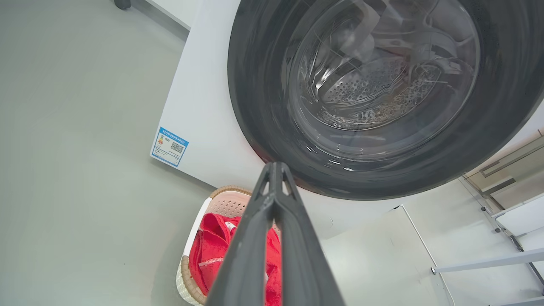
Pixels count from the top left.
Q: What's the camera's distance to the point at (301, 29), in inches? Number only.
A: 11.7
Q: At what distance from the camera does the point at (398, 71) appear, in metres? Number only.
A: 0.350
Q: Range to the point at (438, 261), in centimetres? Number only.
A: 116.3
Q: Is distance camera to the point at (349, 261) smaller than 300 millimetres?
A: No
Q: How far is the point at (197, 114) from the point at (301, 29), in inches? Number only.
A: 10.0
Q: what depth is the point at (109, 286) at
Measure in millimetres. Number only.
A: 358
